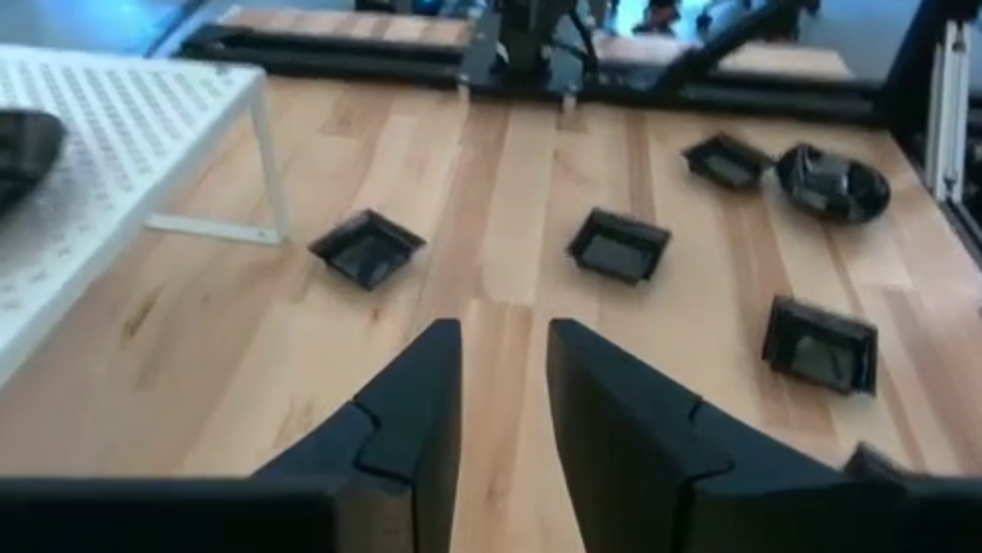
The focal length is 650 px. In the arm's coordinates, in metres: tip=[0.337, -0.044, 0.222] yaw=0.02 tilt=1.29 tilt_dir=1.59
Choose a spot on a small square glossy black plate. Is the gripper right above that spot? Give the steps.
Small square glossy black plate: at (368, 246)
Going straight down, the gripper lands: below the image
Error right in the image ≈ -0.074 m
Error up in the image ≈ 0.302 m
Image right, in the arm's axes = (cos(yaw), sin(yaw)) = (cos(0.02), sin(0.02)) = (1.000, 0.020)
Image up, in the arm's axes = (-sin(yaw), cos(yaw)) = (-0.020, 1.000)
Move = error right × image right + error up × image up = -0.074 × (1.000, 0.020) + 0.302 × (-0.020, 1.000) = (-0.080, 0.301) m
Target = tip + move = (0.337, -0.044) + (-0.080, 0.301) = (0.257, 0.257) m
Length of the move = √((-0.080)² + 0.301²) = 0.311 m
Lined up (within 0.02 m)? 0.311 ≥ 0.02, so no
